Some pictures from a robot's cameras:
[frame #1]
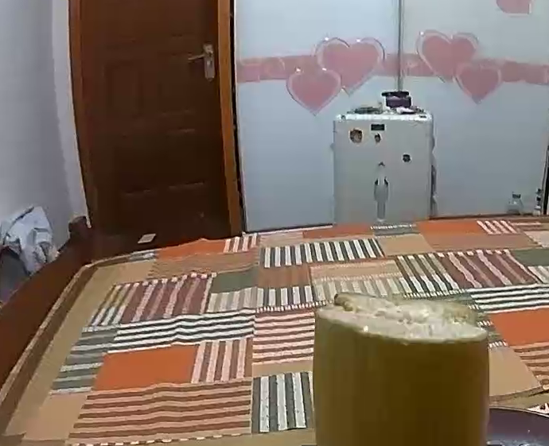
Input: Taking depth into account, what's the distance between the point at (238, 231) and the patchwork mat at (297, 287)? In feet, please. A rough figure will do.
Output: roughly 4 feet
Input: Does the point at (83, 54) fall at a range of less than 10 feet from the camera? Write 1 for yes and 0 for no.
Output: 1
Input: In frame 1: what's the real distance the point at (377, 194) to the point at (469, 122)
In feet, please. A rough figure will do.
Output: roughly 2 feet
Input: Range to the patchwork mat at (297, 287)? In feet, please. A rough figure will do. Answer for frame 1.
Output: roughly 3 feet
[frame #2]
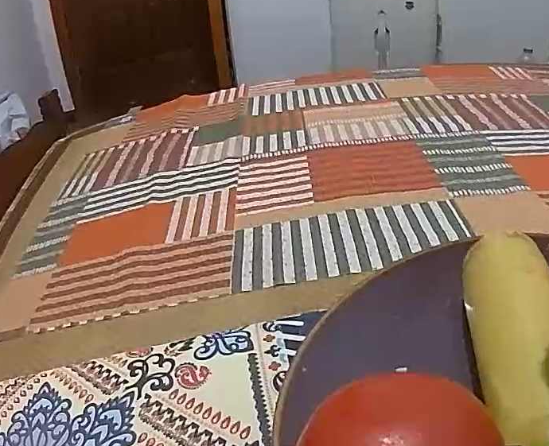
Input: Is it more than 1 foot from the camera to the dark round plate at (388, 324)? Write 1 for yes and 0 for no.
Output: 0
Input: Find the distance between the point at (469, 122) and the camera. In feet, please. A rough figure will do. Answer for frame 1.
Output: roughly 7 feet
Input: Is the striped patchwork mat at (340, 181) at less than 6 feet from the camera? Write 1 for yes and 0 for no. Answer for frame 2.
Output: 1
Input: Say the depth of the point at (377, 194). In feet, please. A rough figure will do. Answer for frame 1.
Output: roughly 6 feet
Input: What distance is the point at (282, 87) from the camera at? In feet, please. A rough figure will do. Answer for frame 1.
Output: roughly 7 feet
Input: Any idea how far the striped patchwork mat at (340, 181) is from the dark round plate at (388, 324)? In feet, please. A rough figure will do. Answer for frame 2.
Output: roughly 2 feet
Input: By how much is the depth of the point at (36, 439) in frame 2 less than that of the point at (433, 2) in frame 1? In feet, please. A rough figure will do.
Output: 6 feet
